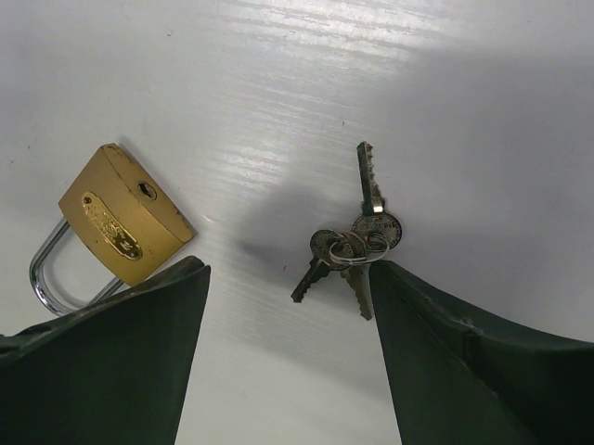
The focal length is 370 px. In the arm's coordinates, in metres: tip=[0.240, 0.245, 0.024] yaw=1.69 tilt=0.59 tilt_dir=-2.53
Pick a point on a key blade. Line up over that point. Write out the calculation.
Key blade: at (318, 271)
Spot straight below the gripper: (297, 252)
Gap right in the image: about 0.010 m
Gap up in the image: about -0.007 m
Image right, in the arm's axes = (cos(yaw), sin(yaw)) = (cos(1.69), sin(1.69)) = (-0.119, 0.993)
Image up, in the arm's axes = (-sin(yaw), cos(yaw)) = (-0.993, -0.119)
Move = gap right * image right + gap up * image up = 0.010 * (-0.119, 0.993) + (-0.007) * (-0.993, -0.119) = (0.006, 0.011) m
Goal = tip + move = (0.240, 0.245) + (0.006, 0.011) = (0.246, 0.256) m
Length of the move = sqrt(0.006^2 + 0.011^2) = 0.013 m
Lined up to begin with (within 0.02 m)? 0.013 < 0.02, so yes
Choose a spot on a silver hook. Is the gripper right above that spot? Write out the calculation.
Silver hook: at (42, 291)
Spot straight below the gripper: (297, 252)
Gap right in the image: about -0.157 m
Gap up in the image: about -0.046 m
Image right, in the arm's axes = (cos(yaw), sin(yaw)) = (cos(1.69), sin(1.69)) = (-0.119, 0.993)
Image up, in the arm's axes = (-sin(yaw), cos(yaw)) = (-0.993, -0.119)
Move = gap right * image right + gap up * image up = -0.157 * (-0.119, 0.993) + (-0.046) * (-0.993, -0.119) = (0.064, -0.150) m
Goal = tip + move = (0.240, 0.245) + (0.064, -0.150) = (0.304, 0.095) m
Length of the move = sqrt(0.064^2 + (-0.150)^2) = 0.163 m
Lined up (within 0.02 m)? 0.163 >= 0.02, so no
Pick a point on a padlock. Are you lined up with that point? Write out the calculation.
Padlock: at (114, 206)
Spot straight below the gripper: (297, 252)
Gap right in the image: about -0.081 m
Gap up in the image: about 0.018 m
Image right, in the arm's axes = (cos(yaw), sin(yaw)) = (cos(1.69), sin(1.69)) = (-0.119, 0.993)
Image up, in the arm's axes = (-sin(yaw), cos(yaw)) = (-0.993, -0.119)
Move = gap right * image right + gap up * image up = -0.081 * (-0.119, 0.993) + 0.018 * (-0.993, -0.119) = (-0.008, -0.083) m
Goal = tip + move = (0.240, 0.245) + (-0.008, -0.083) = (0.232, 0.162) m
Length of the move = sqrt((-0.008)^2 + (-0.083)^2) = 0.083 m
Lined up (within 0.02 m)? 0.083 >= 0.02, so no
